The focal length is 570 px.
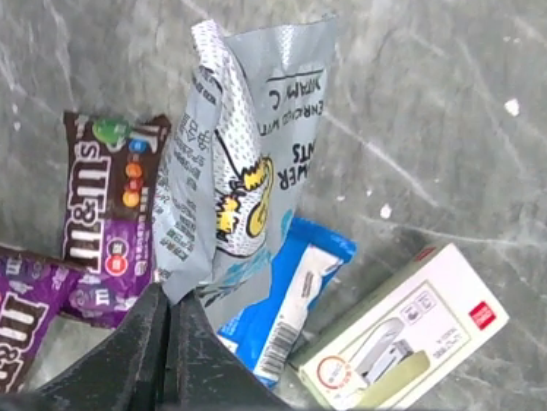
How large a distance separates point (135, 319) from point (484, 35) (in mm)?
341

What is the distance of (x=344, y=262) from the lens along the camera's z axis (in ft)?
1.084

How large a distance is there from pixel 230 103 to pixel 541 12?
345 millimetres

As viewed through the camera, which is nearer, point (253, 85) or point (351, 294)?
point (253, 85)

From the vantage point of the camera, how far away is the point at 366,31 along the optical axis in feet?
1.216

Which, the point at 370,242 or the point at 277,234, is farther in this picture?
the point at 370,242

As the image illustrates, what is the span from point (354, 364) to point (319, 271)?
0.178ft

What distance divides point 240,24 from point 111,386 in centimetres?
30.8

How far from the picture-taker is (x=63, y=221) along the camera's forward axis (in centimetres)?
32.2

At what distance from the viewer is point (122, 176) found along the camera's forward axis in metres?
0.305

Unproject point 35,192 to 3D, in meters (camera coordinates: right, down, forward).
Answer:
(-0.139, -0.008, 0.322)

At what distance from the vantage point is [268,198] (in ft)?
0.462

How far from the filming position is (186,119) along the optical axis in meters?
0.127

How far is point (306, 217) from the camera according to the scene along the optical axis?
1.147 feet

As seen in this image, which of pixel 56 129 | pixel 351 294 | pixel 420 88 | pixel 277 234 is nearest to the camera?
pixel 277 234

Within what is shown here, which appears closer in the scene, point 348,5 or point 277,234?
point 277,234

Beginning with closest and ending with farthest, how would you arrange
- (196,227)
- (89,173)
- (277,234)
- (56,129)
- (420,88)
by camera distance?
(196,227)
(277,234)
(89,173)
(56,129)
(420,88)

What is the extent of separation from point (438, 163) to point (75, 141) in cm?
21.9

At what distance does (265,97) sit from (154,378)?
0.079 metres

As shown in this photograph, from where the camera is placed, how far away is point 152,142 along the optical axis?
313 mm

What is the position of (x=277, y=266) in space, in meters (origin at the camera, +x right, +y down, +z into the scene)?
(0.001, 0.034, 0.314)

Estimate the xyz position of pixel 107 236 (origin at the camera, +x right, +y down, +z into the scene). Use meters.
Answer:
(-0.090, 0.017, 0.304)

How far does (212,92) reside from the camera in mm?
116
